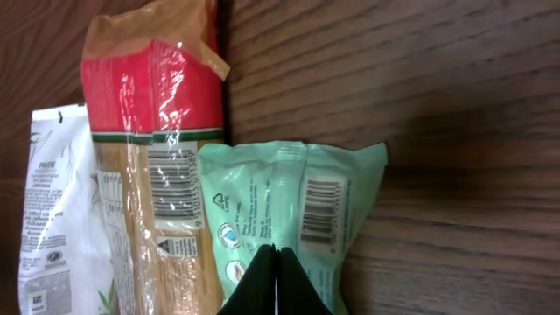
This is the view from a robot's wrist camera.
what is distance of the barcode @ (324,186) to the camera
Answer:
0.112 metres
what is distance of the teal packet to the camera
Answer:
0.115 metres
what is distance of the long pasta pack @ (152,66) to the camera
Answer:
0.133 metres
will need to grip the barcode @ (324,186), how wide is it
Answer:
0.014 metres
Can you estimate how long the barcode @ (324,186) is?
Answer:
0.028 metres
